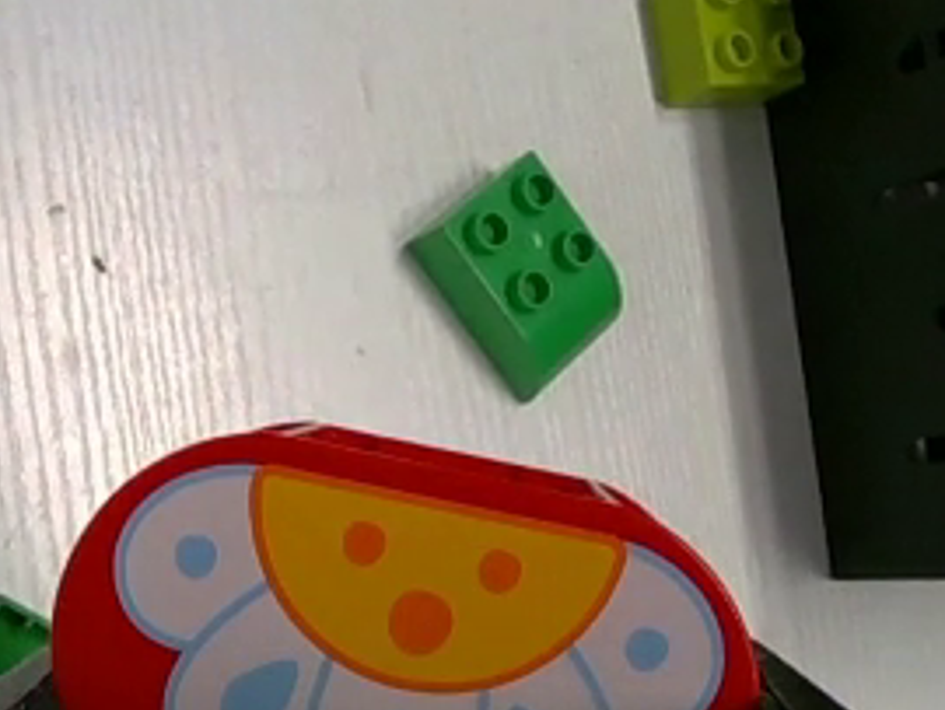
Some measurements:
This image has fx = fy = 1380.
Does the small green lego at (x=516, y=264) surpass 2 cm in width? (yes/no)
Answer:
yes
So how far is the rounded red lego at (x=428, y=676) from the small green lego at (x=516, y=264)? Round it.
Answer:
The direct distance between the rounded red lego at (x=428, y=676) and the small green lego at (x=516, y=264) works out to 20 cm.
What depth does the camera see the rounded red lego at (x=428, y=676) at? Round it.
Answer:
The distance from the camera to the rounded red lego at (x=428, y=676) comes out to 12 cm.
